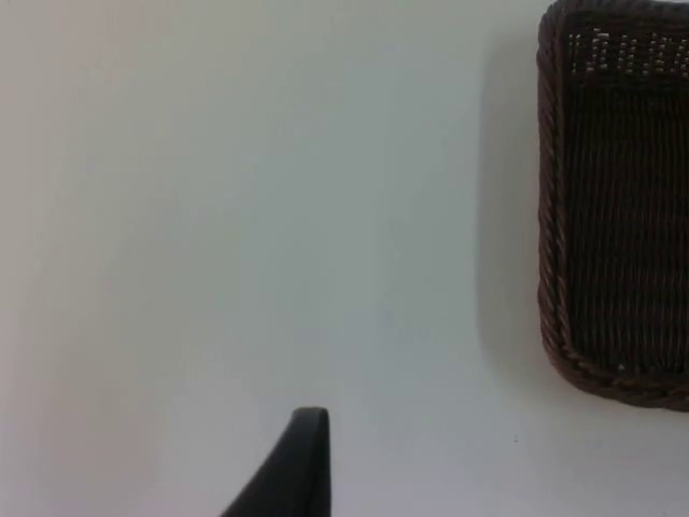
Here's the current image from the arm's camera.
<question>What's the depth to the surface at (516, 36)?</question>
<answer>About 54.8 centimetres.</answer>
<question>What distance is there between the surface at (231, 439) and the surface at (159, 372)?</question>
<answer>My estimate is 6.6 centimetres.</answer>
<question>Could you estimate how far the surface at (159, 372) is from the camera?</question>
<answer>Maybe 42.9 centimetres.</answer>
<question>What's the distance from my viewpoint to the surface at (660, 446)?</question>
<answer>It's 41.4 centimetres away.</answer>
